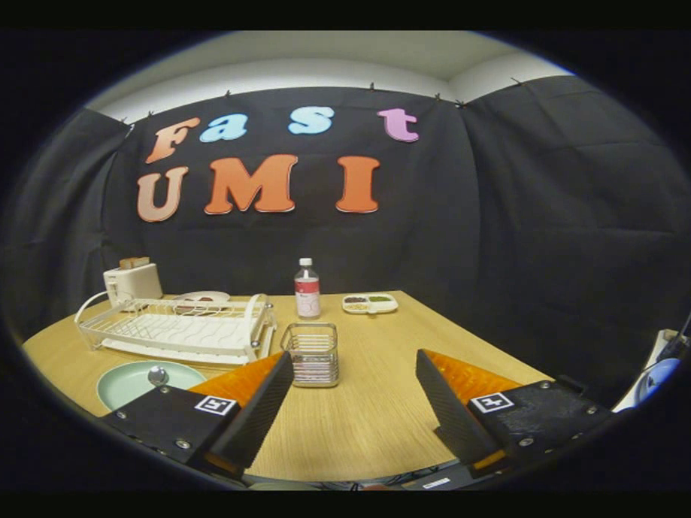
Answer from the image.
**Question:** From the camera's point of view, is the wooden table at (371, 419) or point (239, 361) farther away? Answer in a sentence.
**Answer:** It's point (239, 361).

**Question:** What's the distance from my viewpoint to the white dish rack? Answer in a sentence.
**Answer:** The depth is 17.5 inches.

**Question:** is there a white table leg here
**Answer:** no

